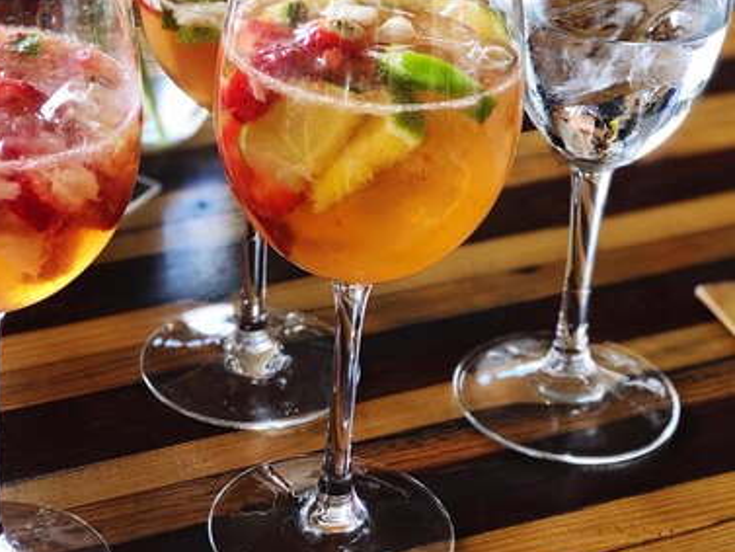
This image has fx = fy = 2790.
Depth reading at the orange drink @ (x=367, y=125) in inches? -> 32.2 inches
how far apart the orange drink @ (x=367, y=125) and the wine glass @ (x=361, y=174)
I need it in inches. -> 0.6 inches
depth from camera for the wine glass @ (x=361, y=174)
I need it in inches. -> 32.3 inches
